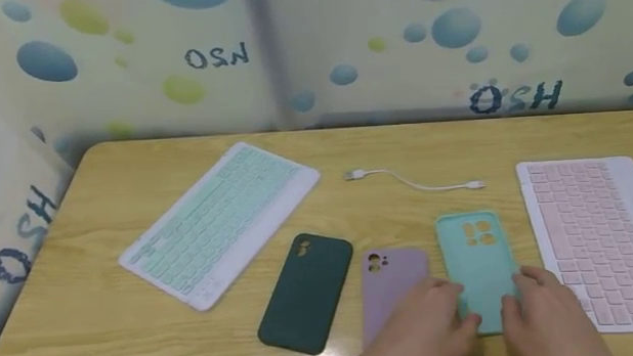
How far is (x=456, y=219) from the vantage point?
578mm

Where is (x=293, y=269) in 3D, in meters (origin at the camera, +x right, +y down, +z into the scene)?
(-0.027, 0.119, 0.571)

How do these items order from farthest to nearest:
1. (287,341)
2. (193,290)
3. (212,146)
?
1. (212,146)
2. (193,290)
3. (287,341)

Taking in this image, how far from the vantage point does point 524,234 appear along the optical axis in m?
0.560

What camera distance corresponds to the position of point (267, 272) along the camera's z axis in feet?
1.893

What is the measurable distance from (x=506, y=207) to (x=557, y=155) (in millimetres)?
124

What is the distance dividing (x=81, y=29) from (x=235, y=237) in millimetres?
328

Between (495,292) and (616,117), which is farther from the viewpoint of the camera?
(616,117)

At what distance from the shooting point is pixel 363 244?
0.579 meters

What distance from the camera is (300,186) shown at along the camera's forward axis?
0.651 metres

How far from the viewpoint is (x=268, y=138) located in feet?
2.384

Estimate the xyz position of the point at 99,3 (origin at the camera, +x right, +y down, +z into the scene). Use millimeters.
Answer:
(-240, -216, 552)

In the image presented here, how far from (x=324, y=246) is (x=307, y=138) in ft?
0.668

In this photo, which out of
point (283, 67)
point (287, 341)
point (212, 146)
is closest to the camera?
point (287, 341)

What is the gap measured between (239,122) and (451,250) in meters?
0.363

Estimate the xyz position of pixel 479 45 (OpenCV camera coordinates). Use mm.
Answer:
(210, -190, 614)

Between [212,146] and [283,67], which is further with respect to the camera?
[212,146]

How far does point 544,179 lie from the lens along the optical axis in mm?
604

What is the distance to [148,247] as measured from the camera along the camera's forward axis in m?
0.612

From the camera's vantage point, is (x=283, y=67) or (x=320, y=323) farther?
(x=283, y=67)

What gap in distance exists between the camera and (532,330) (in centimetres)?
39.0

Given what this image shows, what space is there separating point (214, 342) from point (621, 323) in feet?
1.381

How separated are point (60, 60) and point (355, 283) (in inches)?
18.67
